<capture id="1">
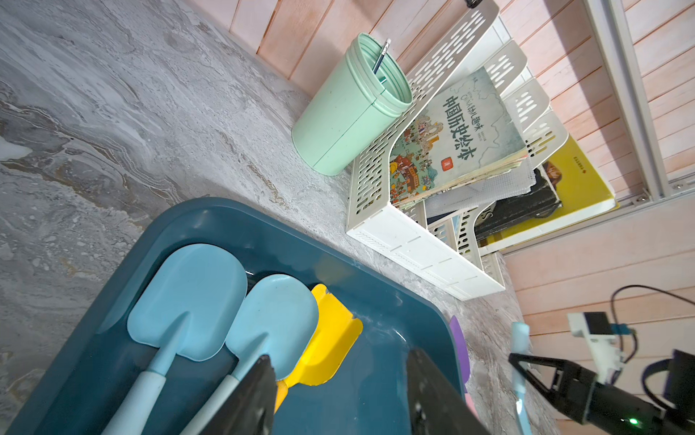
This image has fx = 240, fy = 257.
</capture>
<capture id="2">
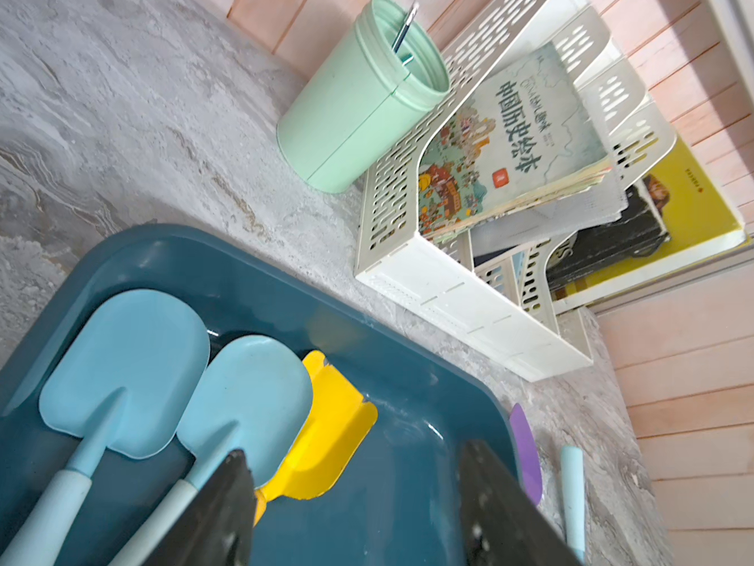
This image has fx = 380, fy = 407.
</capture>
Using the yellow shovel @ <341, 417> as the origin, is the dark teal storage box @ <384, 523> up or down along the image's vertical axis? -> Down.
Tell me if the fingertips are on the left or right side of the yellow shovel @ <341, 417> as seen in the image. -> Right.
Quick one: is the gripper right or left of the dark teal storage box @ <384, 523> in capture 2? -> Left.
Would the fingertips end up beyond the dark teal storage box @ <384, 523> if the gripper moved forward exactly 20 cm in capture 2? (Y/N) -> Y.
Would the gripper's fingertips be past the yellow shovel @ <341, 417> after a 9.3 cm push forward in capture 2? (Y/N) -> N.
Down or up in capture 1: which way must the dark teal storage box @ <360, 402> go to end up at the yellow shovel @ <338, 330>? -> Up.
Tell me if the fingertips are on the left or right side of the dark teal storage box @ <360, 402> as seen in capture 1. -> Left.
